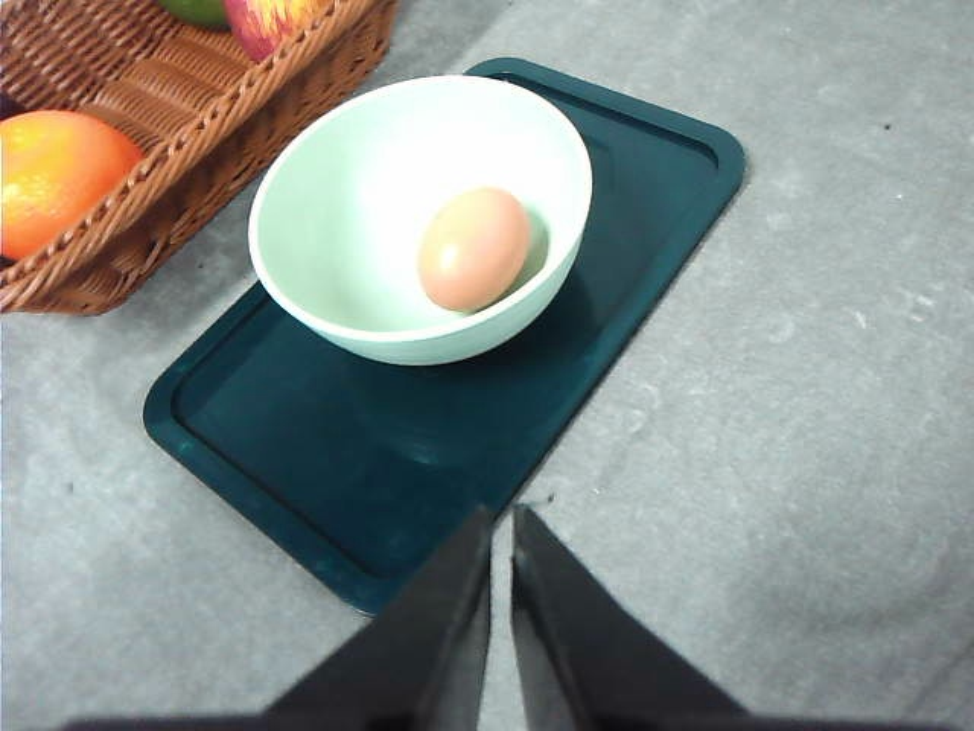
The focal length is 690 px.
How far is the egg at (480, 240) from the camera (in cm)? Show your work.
Physical span ≈ 5.5 cm
Edge pixels: (430, 300), (517, 198)
Span in pixels = sqrt((517 - 430)^2 + (300 - 198)^2) = 134 px
Depth = focal length * physical span / span in pixels = 690 * 5.5 / 134 = 28.3 cm
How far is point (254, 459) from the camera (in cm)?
28.6
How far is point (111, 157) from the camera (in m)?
0.31
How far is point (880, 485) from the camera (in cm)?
24.7
